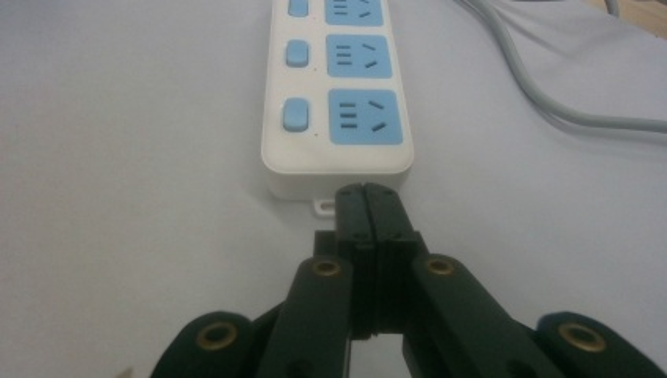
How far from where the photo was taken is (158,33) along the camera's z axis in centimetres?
22.7

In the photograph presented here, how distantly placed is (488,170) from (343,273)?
15.2cm

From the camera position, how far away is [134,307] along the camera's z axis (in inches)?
5.78

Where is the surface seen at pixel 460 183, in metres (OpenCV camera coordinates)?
(0.070, -0.003, 0.189)

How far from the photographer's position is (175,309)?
14.8cm

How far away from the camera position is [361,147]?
0.159 meters

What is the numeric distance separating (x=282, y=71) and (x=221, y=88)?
0.167 ft

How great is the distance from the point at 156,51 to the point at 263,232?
0.146m

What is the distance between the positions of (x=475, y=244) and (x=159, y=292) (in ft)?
0.497

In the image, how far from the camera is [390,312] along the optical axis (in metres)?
0.081

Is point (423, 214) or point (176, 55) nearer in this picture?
point (423, 214)

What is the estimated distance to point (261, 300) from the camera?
5.99 inches

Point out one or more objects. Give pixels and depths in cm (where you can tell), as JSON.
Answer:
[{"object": "grey cable", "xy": [543, 98]}, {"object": "power strip", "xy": [339, 118], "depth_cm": 16.6}]

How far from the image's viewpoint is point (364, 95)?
17.4 centimetres

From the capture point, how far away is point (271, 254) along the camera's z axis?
16.2cm

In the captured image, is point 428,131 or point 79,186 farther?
point 428,131

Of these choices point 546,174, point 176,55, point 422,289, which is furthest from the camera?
point 176,55

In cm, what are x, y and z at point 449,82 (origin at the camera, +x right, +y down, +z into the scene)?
(7.7, -7.0, 22.5)
